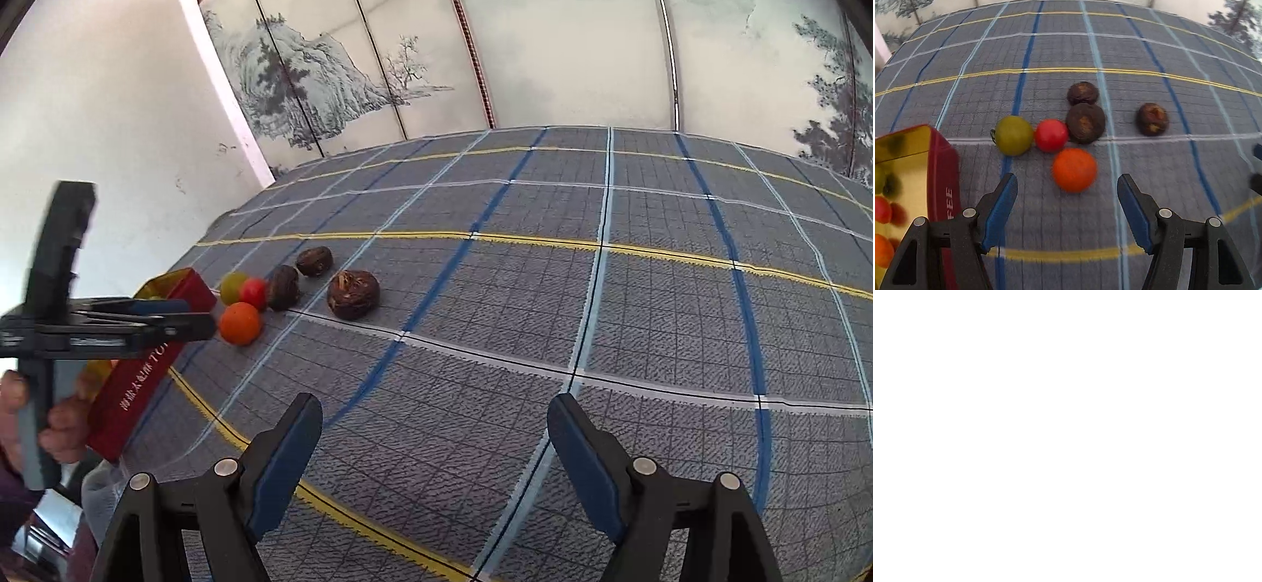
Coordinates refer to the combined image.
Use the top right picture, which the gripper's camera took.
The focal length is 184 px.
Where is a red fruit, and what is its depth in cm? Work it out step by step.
Location: (1051, 135)
Opposite edges: (1033, 135), (1068, 135)
Size in pixels = 1068 − 1033 = 35 px
Real size ≈ 3.1 cm
Depth = focal length × real size / size in pixels = 184 × 3.1 / 35 = 16.3 cm
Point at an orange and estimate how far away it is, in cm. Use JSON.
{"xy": [1074, 170], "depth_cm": 13.8}
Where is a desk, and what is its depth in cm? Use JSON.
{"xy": [1125, 51], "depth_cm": 27.8}
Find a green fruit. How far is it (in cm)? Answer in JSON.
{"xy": [1013, 139], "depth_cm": 15.3}
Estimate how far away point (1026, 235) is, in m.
0.13
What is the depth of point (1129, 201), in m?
0.09
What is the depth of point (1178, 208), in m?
0.14
